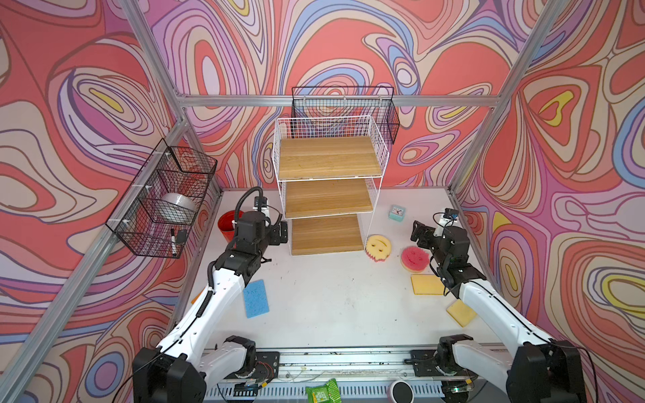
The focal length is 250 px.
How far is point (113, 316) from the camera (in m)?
0.64
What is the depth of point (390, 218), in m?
1.12
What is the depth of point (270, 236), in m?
0.70
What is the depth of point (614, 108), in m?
0.58
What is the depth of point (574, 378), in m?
0.40
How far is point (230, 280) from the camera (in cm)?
50.9
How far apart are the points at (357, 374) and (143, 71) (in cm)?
114.2
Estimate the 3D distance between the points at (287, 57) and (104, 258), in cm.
79.5
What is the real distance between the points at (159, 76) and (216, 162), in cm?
33.2
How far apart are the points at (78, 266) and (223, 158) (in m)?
0.70
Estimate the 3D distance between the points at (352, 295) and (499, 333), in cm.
48.5
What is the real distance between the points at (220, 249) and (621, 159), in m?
1.22
